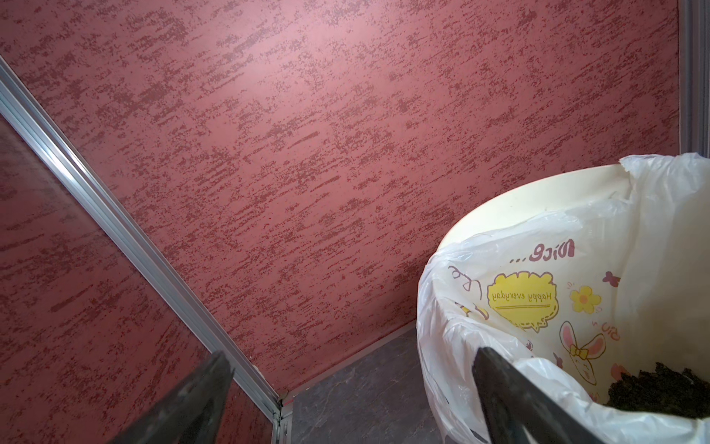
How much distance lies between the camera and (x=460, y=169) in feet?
1.766

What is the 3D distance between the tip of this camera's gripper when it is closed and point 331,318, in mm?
533

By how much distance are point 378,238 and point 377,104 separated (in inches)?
10.10

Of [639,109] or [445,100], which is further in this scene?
[639,109]

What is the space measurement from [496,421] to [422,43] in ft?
1.723

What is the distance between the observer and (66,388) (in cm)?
29.5

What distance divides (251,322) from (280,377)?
0.168 meters

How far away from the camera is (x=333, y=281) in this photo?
568mm

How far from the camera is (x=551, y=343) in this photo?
304 millimetres

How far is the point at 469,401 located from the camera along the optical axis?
174 mm

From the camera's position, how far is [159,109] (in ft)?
1.370

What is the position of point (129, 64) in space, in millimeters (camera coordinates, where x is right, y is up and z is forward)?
(-353, 230, 393)

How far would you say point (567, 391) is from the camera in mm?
132

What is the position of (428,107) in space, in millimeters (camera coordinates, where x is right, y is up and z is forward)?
(148, 207, 488)

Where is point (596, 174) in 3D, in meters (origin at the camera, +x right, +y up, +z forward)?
(0.268, 0.047, 0.273)

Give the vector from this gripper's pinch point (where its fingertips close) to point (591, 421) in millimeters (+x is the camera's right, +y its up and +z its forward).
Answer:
(115, -40, 24)

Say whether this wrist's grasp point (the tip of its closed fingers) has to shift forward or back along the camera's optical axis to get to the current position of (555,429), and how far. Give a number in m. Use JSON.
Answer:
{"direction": "back", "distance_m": 0.035}

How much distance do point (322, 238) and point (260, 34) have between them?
1.167 feet

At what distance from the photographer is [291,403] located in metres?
0.599

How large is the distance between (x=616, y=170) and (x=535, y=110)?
338 mm

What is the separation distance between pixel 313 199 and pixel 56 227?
0.384m

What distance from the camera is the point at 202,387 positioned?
76mm

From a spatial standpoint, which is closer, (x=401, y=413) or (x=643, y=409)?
(x=643, y=409)

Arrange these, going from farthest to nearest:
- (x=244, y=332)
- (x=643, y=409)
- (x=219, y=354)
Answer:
(x=244, y=332), (x=643, y=409), (x=219, y=354)

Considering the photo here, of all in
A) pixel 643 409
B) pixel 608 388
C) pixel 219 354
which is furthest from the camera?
pixel 608 388

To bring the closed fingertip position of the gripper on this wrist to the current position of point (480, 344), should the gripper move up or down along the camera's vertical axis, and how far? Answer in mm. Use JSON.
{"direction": "down", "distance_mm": 29}
